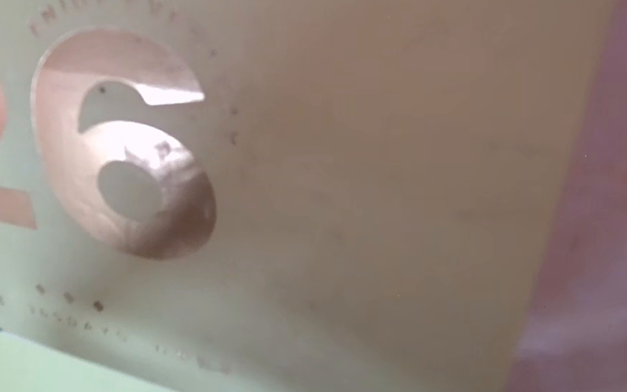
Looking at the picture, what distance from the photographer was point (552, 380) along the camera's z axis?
105mm

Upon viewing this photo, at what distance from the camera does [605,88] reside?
8.1 cm

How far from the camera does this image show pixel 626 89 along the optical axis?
8.1 centimetres

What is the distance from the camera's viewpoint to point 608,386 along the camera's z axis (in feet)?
0.338

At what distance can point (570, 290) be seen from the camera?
9.6cm

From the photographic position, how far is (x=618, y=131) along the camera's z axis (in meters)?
0.083

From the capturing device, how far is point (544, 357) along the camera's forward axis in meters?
0.103
